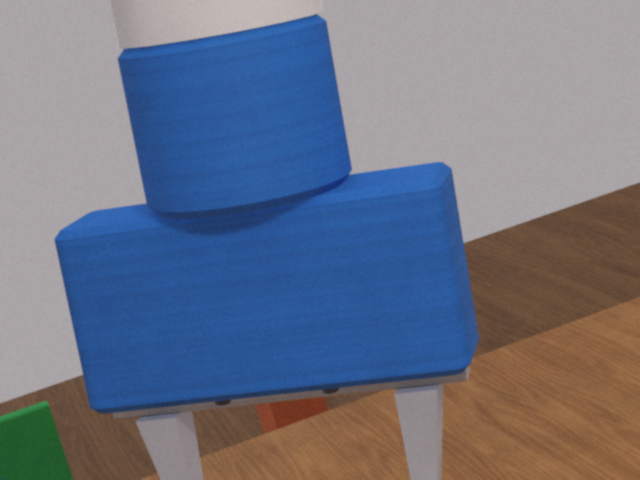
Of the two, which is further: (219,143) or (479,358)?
(479,358)

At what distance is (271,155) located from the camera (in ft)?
1.453

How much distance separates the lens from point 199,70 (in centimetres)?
43.7

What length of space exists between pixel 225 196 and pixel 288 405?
2.405 meters

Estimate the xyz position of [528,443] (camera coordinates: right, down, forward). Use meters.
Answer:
(0.140, 0.136, 1.049)

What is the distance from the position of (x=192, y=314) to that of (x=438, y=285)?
0.075 meters

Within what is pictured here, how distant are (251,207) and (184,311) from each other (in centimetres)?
4.4

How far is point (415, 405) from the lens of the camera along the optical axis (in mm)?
472

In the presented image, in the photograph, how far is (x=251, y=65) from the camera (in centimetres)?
43.8

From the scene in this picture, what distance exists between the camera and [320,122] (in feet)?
1.482

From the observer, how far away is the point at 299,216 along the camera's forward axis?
1.494 feet

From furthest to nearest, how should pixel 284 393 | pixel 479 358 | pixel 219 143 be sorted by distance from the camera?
pixel 479 358 → pixel 284 393 → pixel 219 143

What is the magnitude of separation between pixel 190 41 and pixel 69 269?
8.3 cm

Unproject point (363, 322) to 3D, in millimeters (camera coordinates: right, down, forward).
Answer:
(13, 24, 459)

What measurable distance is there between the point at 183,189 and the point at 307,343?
0.059 m

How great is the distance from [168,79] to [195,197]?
0.034m

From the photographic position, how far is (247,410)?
3992 millimetres

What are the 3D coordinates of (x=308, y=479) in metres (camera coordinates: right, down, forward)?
(-0.008, 0.167, 1.090)

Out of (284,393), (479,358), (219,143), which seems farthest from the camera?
(479,358)

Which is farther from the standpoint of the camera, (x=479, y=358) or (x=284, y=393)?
(x=479, y=358)

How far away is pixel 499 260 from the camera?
470.2cm

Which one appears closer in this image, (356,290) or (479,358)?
(356,290)

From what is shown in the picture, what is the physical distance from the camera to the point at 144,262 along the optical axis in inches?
18.42
